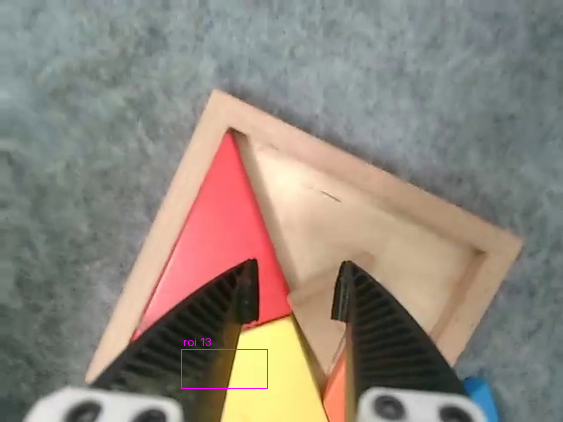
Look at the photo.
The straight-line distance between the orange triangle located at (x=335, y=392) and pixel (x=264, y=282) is 2.0 inches.
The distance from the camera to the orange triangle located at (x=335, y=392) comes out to 5.9 inches.
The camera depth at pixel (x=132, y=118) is 5.9 inches.
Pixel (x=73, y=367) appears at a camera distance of 6.4 inches.
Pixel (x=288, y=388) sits 6.0 inches from the camera.
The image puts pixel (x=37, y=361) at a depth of 6.4 inches.
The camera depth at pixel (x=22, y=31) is 5.9 inches.
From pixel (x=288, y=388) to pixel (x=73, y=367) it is 3.5 inches.
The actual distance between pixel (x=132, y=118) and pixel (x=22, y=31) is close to 2.1 inches.
